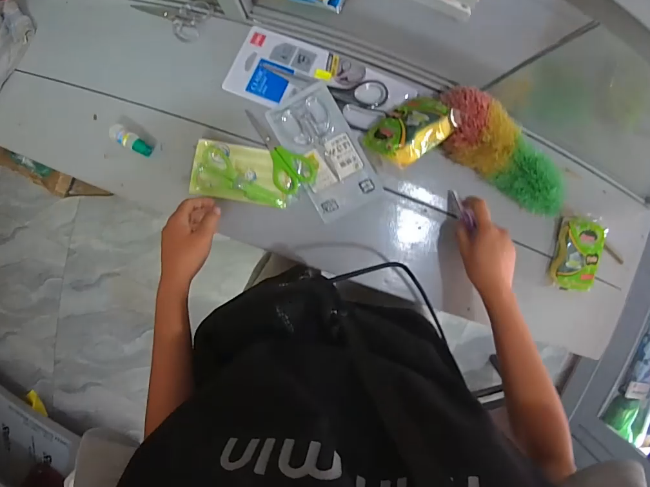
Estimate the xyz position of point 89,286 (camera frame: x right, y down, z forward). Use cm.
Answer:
(-93.6, 16.7, 136.4)

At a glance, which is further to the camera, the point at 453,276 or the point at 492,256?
the point at 453,276

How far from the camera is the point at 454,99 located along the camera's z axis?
1.515 feet

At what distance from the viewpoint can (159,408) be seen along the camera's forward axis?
342mm

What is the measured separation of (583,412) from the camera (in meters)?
1.196

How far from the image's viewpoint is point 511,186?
50.4 centimetres

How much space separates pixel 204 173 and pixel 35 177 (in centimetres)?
83.2

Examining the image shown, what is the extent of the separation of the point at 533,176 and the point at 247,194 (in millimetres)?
392

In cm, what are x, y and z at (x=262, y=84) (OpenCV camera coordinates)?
(-8.9, -21.9, 51.4)

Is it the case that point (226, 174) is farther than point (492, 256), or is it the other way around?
point (226, 174)

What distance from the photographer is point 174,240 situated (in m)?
0.417

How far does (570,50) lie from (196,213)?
59.5 cm

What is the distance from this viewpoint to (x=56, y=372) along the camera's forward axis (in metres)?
1.458

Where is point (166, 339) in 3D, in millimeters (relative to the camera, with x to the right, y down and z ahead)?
(-161, 96, 369)

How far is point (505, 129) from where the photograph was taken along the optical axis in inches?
18.26

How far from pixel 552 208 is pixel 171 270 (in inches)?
19.82

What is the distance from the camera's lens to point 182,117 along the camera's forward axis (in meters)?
0.520

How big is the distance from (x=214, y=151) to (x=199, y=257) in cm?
16.5

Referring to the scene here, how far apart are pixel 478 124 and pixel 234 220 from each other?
344 millimetres

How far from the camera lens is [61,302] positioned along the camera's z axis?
1.404 meters
